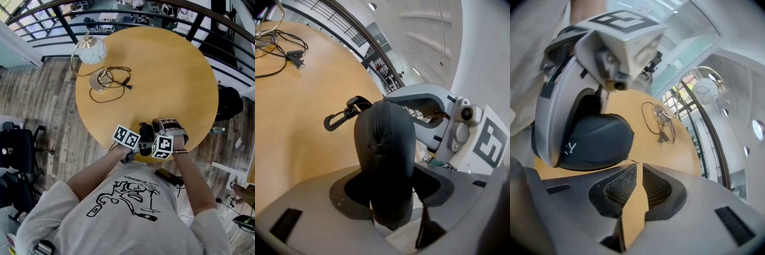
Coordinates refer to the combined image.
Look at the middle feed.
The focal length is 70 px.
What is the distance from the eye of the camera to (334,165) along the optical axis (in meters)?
0.142

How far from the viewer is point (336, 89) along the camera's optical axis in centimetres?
23.4

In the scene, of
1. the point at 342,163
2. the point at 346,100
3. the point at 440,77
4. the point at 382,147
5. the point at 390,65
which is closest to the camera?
the point at 382,147

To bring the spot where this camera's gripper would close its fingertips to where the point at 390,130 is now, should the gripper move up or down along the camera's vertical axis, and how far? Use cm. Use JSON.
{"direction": "up", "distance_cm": 5.1}

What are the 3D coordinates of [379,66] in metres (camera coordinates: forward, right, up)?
(4.161, -0.284, 4.044)

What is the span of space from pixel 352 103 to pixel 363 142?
0.066 meters

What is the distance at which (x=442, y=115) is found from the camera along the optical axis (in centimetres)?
9.1

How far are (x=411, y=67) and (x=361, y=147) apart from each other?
6366mm

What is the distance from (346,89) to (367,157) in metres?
0.314

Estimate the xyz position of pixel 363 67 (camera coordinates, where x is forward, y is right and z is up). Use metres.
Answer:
(0.562, -0.179, 0.526)

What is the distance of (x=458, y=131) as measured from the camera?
72 mm

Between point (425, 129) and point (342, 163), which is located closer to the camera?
point (425, 129)

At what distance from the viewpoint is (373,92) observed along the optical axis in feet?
1.672

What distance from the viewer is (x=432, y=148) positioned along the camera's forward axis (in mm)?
94

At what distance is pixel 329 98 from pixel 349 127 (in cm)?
10.7

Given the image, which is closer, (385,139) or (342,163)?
(385,139)

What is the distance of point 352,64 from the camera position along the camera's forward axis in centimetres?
40.1

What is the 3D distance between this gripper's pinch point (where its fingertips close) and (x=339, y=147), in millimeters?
139

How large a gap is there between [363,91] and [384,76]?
4.648 m

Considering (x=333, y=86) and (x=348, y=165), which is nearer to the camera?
(x=348, y=165)

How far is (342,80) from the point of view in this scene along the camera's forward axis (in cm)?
27.6

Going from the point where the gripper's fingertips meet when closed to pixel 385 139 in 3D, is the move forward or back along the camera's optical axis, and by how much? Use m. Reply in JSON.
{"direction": "back", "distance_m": 0.045}

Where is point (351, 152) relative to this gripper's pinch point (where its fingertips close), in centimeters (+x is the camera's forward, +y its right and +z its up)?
(8.3, -10.2, -1.5)

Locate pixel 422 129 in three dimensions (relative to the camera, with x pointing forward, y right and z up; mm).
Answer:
(94, 55, -3)

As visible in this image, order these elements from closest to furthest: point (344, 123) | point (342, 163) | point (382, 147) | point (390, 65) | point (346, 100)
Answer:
point (382, 147), point (342, 163), point (344, 123), point (346, 100), point (390, 65)

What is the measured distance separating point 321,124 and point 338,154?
0.080 m

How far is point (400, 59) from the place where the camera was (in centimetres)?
389.1
